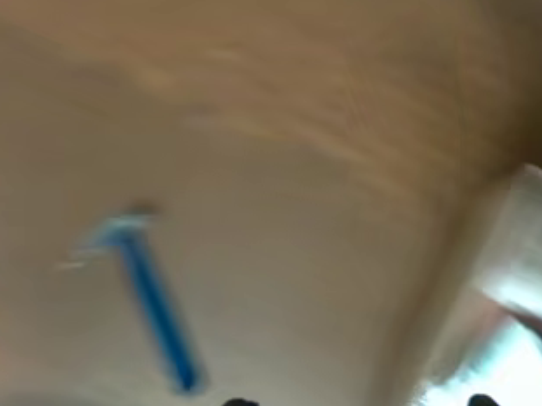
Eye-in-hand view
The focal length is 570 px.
What distance separates pixel x=185, y=87 from the camera? I need it in cm. Format: JSON
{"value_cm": 37.4}

What distance separates pixel x=488, y=159 from the camera? I need it in cm. Format: JSON
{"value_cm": 35.0}

What distance separates the blue razor at x=143, y=284 from the camera? I need it in cm. Format: JSON
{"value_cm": 35.9}

